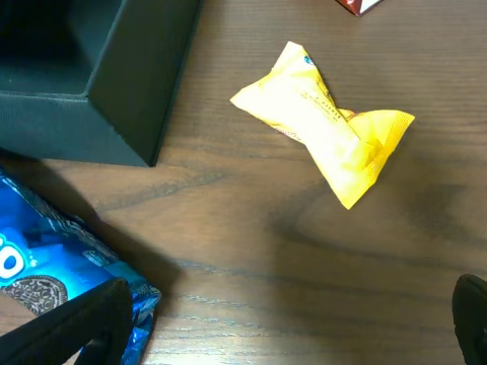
<question>Should I tell a person facing the camera to turn to their right from the blue Oreo packet at (x=37, y=252) to find the yellow wrapper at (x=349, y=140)?</question>
<answer>no</answer>
<question>If a wipe transition reveals the image starting from the left edge, is the gripper revealed after or before the blue Oreo packet at (x=37, y=252)?</question>
<answer>after</answer>
<question>Could the gripper sweep through the whole right half of the photo and hit the yellow wrapper?</question>
<answer>yes</answer>
